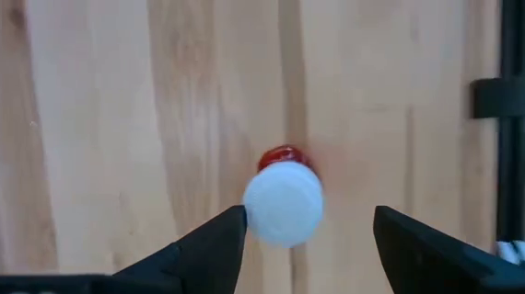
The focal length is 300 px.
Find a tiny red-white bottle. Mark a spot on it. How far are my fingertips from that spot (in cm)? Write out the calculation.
Where the fingertips would meet: pixel (311, 221), depth ≈ 11.0 cm
Tiny red-white bottle: pixel (284, 198), depth ≈ 10.6 cm
Ahead = object depth - fingertip depth = 10.6 - 11.0 = -0.4 cm
Right of the fingertips ≈ -1.0 cm
Down from the fingertips ≈ -0.8 cm
Total distance = √(ahead² + right² + down²) = √((-0.4)² + (-1.0)² + (-0.8)²) = 1.3 cm
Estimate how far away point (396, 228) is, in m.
0.088
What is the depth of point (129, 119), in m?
0.210
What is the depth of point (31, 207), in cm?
22.2
